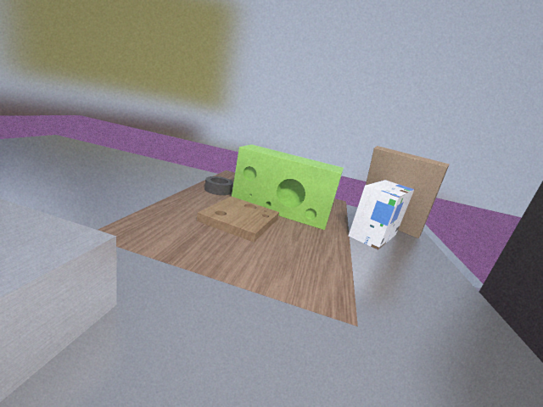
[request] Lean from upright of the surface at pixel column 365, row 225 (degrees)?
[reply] 0°.
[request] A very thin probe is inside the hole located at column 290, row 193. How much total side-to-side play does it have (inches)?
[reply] 1.8 inches.
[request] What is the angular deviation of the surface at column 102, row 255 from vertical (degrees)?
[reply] 0°.
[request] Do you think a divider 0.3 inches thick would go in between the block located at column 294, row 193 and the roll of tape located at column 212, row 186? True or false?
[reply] True.
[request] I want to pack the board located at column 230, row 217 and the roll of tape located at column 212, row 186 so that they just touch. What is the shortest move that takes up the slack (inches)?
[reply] 1.4 inches.
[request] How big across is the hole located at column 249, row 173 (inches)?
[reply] 0.9 inches.
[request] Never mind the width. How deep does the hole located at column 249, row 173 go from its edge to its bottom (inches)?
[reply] 0.3 inches.
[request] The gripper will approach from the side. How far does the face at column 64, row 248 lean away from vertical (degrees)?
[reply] 90°.
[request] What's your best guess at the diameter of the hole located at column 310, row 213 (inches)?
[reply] 0.7 inches.
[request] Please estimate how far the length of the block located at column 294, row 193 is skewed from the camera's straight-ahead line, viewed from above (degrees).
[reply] 76°.
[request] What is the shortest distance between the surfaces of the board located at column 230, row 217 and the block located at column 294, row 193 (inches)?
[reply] 0.4 inches.
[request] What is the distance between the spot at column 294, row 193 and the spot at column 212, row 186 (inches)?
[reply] 5.6 inches.
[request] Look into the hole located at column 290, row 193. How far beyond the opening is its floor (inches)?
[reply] 1.0 inches.
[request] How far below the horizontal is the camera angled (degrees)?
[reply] 20°.
